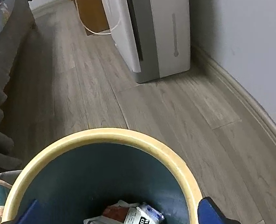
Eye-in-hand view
Prompt: Say the depth of the surface at (271,51).
Response: 16.4 in

Prompt: I want the one farther from the camera, the white air purifier at (145,5) or the surface at (114,74).
Response: The surface at (114,74)

Prompt: If I drew a straight line from the surface at (271,51) to the white air purifier at (145,5), how long would it be?
Response: 15.2 in

Prompt: Is the surface at (133,26) nearer than 10 in to the camera or not?
Response: No

Prompt: What's the camera's distance to the surface at (141,213)?
Response: 14.7 in

